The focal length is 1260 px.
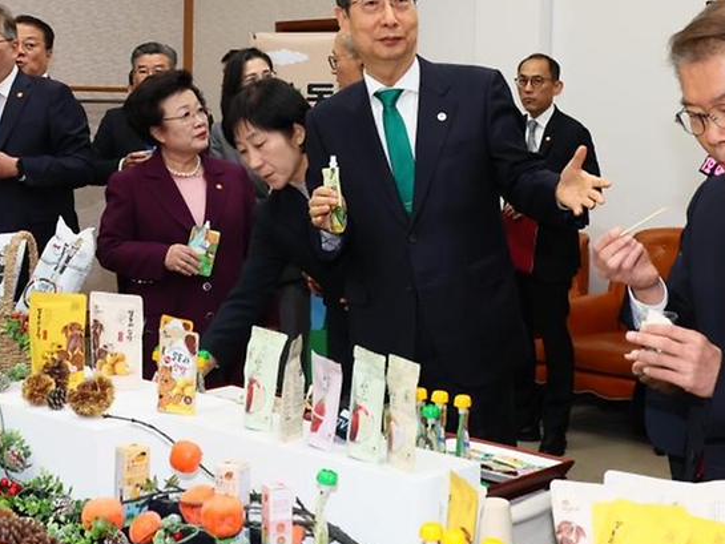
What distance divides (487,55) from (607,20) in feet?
2.27

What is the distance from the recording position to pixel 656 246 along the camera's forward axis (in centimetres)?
606

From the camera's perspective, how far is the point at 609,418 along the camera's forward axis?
253 inches

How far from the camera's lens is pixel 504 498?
2069 mm

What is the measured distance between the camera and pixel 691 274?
2.23 m

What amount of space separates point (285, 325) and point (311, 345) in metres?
0.66

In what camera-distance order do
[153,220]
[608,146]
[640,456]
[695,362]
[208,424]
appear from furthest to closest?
[608,146] → [640,456] → [153,220] → [208,424] → [695,362]

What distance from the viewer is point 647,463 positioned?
17.9 feet

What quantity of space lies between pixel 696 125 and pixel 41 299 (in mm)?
1418

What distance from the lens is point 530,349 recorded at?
3.01 metres

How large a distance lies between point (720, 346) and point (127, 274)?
2213mm

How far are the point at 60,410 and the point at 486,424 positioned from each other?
3.06 ft

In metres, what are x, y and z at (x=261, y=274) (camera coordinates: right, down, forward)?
(-0.24, 0.01, 2.95)

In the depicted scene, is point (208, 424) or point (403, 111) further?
point (403, 111)

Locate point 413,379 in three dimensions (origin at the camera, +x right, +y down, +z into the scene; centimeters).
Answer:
(8, 17, 197)

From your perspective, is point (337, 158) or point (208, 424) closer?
point (208, 424)

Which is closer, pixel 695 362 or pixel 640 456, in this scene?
pixel 695 362

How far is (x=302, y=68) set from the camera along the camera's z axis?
673 cm

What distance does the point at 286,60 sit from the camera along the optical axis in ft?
22.3

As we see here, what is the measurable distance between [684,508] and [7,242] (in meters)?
1.84

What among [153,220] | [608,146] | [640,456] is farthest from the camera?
[608,146]

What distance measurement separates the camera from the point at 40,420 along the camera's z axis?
2.49m

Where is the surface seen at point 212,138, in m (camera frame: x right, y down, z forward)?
(-0.65, -0.58, 5.46)
